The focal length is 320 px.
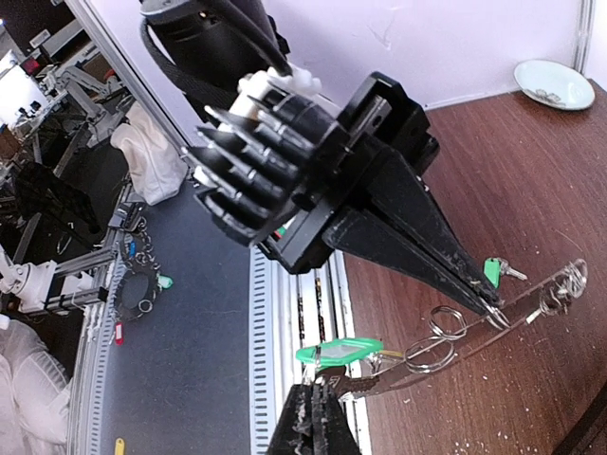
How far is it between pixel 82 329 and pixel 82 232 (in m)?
1.812

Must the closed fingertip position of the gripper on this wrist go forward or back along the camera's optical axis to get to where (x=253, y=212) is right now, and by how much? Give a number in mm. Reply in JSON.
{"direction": "back", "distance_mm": 25}

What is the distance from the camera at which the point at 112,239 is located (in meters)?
0.729

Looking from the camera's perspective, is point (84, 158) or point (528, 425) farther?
point (84, 158)

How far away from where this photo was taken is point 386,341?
398 millimetres

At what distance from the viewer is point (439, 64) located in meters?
0.596

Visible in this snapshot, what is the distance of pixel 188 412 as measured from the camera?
41.6cm

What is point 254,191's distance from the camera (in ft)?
0.217

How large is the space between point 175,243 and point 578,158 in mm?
801

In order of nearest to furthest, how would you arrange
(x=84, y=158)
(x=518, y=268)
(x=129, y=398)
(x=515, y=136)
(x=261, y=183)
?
(x=261, y=183) → (x=518, y=268) → (x=129, y=398) → (x=515, y=136) → (x=84, y=158)

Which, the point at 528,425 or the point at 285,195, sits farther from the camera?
the point at 528,425

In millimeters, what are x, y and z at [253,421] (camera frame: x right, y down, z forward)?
(-75, 271, 384)

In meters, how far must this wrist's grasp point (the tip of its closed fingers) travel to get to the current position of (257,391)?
0.370

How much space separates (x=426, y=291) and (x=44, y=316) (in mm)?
947

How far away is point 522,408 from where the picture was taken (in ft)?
0.936

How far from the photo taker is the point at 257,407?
39.5 cm

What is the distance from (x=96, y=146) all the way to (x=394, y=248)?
54.39 inches

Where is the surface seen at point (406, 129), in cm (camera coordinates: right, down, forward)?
(4.7, -4.6, 14.5)

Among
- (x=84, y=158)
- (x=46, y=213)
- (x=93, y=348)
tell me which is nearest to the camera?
(x=93, y=348)

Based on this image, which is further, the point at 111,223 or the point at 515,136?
the point at 111,223

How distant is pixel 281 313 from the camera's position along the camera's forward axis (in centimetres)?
47.0

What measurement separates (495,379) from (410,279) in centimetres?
18.4

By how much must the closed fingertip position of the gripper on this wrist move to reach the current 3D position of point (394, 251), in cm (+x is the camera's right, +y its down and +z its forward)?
(3.3, -4.4, 3.4)

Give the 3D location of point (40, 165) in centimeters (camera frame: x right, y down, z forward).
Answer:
(-172.4, -38.4, 155.7)

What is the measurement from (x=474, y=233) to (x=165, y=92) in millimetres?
651

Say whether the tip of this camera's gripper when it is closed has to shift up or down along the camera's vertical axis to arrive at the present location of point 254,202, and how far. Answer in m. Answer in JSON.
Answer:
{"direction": "up", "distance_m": 0.059}

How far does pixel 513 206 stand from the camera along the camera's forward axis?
17.11 inches
